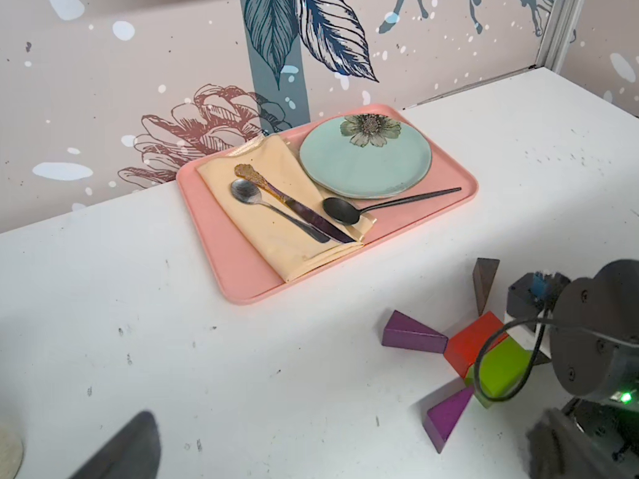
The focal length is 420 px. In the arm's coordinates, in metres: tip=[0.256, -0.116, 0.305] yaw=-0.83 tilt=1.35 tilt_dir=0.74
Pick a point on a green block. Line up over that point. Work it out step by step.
Green block: at (507, 360)
Going straight down, the gripper lands: below the picture
Offset right in the picture ≈ 0.155 m
Offset up in the picture ≈ 0.166 m
Picture right, in the arm's axes = (cos(yaw), sin(yaw)) = (cos(-0.83), sin(-0.83)) = (0.675, -0.738)
Picture up, in the arm's axes = (-sin(yaw), cos(yaw)) = (0.738, 0.675)
Move = offset right * picture right + offset up * picture up = 0.155 * (0.675, -0.738) + 0.166 * (0.738, 0.675) = (0.227, -0.002) m
New position = tip + move = (0.256, -0.116) + (0.227, -0.002) = (0.483, -0.118) m
Length of the move = sqrt(0.227^2 + (-0.002)^2) = 0.227 m
Lined up to begin with (within 0.02 m)? 0.227 >= 0.02, so no
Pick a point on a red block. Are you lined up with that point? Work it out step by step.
Red block: at (462, 347)
Going straight down, the gripper lands: below the picture
Offset right in the picture ≈ 0.116 m
Offset up in the picture ≈ 0.179 m
Picture right, in the arm's axes = (cos(yaw), sin(yaw)) = (cos(-0.83), sin(-0.83)) = (0.675, -0.738)
Picture up, in the arm's axes = (-sin(yaw), cos(yaw)) = (0.738, 0.675)
Move = offset right * picture right + offset up * picture up = 0.116 * (0.675, -0.738) + 0.179 * (0.738, 0.675) = (0.210, 0.035) m
New position = tip + move = (0.256, -0.116) + (0.210, 0.035) = (0.466, -0.081) m
Length of the move = sqrt(0.210^2 + 0.035^2) = 0.213 m
Lined up (within 0.02 m)? 0.213 >= 0.02, so no
